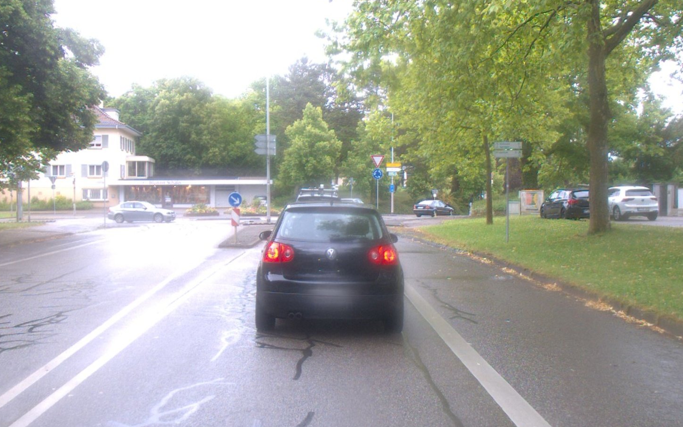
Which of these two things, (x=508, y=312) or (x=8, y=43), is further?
(x=8, y=43)

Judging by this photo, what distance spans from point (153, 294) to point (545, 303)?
20.3ft

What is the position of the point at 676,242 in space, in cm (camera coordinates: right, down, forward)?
(789, 64, 1819)

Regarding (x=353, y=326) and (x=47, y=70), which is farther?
(x=47, y=70)

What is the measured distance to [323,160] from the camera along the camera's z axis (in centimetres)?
7851

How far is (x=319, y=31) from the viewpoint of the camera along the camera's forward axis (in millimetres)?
19264

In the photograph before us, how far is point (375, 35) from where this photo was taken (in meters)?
18.0

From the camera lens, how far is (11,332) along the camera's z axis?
874 cm

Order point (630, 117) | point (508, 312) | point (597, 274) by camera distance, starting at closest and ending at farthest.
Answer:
point (508, 312)
point (597, 274)
point (630, 117)

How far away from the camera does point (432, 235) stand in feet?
97.8

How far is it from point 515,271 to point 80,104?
20176 mm

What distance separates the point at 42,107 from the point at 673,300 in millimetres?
28846

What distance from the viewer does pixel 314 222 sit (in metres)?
9.17

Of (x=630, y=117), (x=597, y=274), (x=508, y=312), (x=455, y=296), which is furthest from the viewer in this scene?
(x=630, y=117)

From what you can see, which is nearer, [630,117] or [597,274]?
[597,274]

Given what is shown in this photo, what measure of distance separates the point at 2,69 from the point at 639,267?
24.7 metres

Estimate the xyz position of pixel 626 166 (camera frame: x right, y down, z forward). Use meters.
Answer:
(21.42, -3.36, 57.73)

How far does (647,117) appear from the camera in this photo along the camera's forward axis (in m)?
46.6

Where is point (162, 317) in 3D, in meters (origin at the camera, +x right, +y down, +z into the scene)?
(-2.29, 1.27, 9.70)

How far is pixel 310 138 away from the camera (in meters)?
79.0

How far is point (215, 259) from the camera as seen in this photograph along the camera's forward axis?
1848cm

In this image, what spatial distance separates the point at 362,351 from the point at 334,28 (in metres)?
12.5

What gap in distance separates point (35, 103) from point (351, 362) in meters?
30.5
